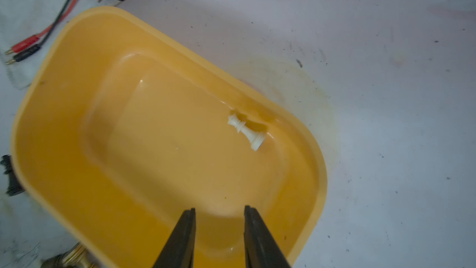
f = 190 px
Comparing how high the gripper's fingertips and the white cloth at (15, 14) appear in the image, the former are lower.
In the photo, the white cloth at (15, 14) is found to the left of the gripper.
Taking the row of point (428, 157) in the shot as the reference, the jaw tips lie below it.
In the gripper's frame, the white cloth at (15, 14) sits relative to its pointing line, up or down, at 8 centimeters up.
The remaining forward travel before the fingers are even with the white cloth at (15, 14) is 20 centimeters.
